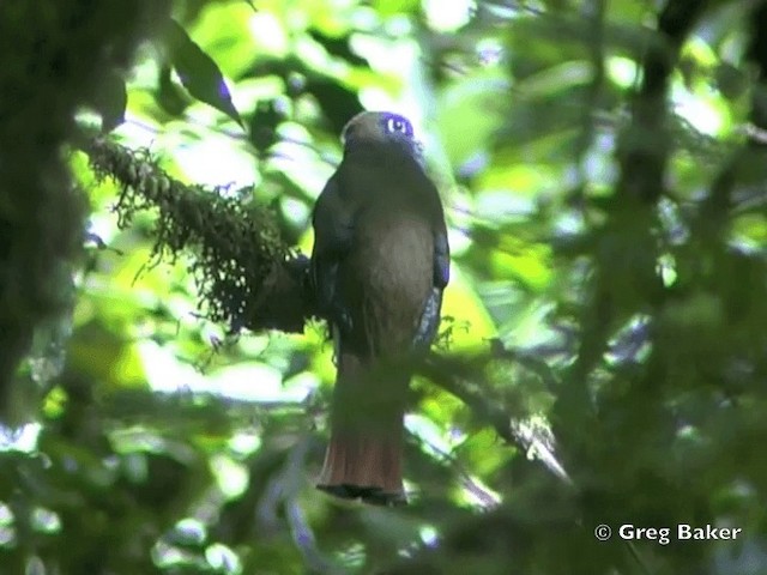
Tell me the distance from the viewpoint to the mossy branch at pixel x=213, y=241. [feet] 5 feet
How far away does the bird at pixel x=378, y=298 sit from the point where this was shot in feet? 5 feet
Which one is more in the foreground, the green leaf at pixel x=199, y=72 or the point at x=369, y=395? the point at x=369, y=395
